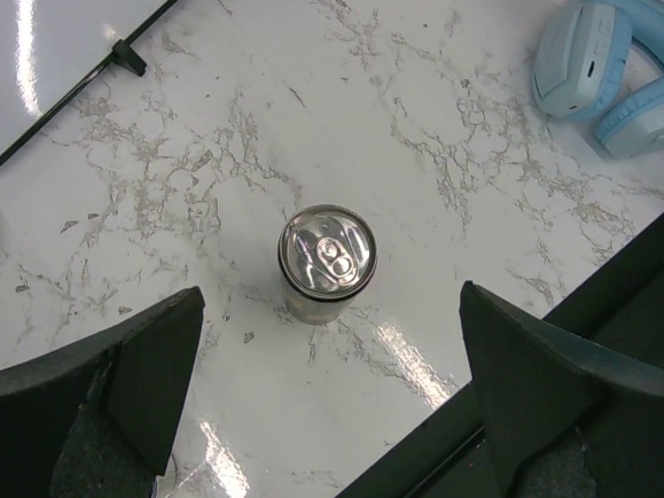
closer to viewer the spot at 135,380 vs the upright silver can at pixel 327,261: the spot at 135,380
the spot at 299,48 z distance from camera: 46 centimeters
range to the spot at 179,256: 39 centimeters
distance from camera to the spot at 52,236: 38 centimeters
